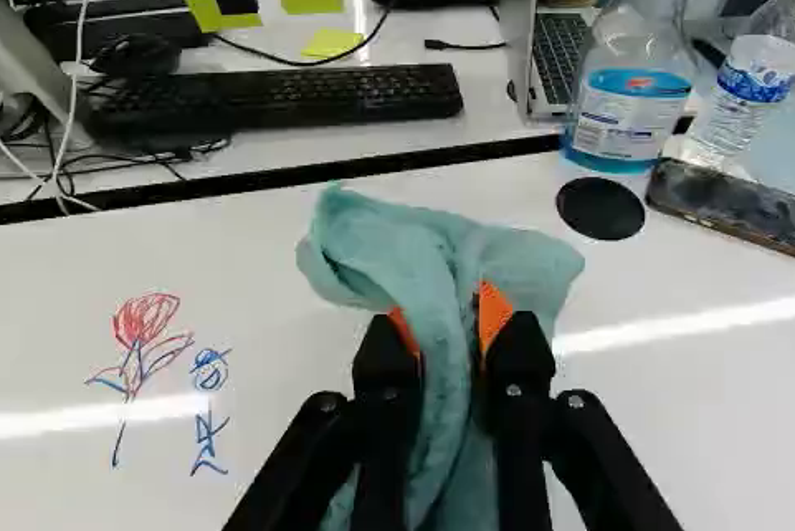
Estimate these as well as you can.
1. Actual length of the keyboard, please.
Estimated 43.9 centimeters.
2. To pick up the black disc, how wide is it across?
It measures about 9.0 centimeters.
3. Estimate depth: the spray bottle.
Somewhere near 36.0 centimeters.
4. Report the point-to-point distance between the phone and the spray bottle.
That's roughly 18.0 centimeters.
